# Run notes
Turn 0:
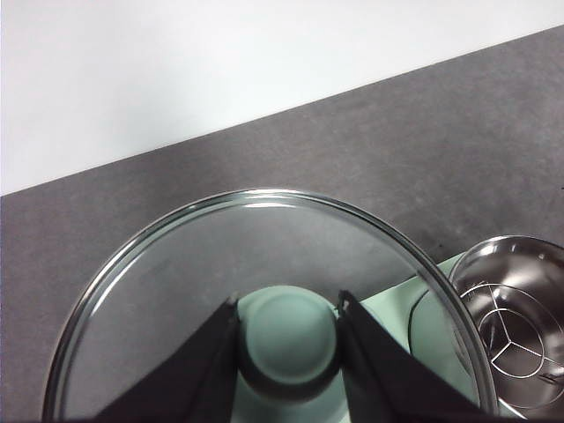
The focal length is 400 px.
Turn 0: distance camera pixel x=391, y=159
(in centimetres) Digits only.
56.9
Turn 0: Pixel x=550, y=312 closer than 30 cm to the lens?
No.
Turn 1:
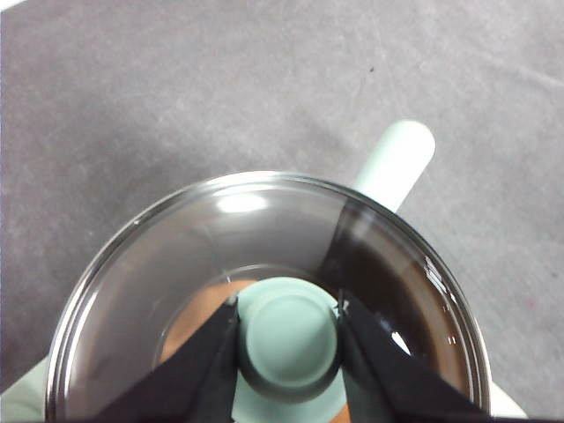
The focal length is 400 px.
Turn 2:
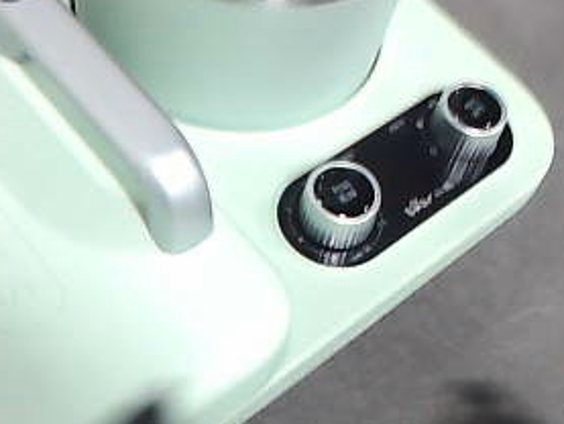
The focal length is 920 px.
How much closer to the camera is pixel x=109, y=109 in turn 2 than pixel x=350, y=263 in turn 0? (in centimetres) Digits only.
9.7
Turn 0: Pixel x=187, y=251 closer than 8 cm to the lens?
No.
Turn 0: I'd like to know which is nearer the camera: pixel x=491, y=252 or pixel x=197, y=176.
pixel x=491, y=252
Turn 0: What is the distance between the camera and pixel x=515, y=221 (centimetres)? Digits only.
53.1
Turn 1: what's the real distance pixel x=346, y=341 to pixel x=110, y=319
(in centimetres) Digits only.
9.6
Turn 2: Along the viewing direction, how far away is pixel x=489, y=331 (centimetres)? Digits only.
45.2
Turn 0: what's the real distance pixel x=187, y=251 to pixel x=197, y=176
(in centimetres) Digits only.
37.5
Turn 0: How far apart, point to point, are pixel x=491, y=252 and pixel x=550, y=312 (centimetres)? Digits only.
9.8
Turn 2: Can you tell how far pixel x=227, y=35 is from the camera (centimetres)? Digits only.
37.3
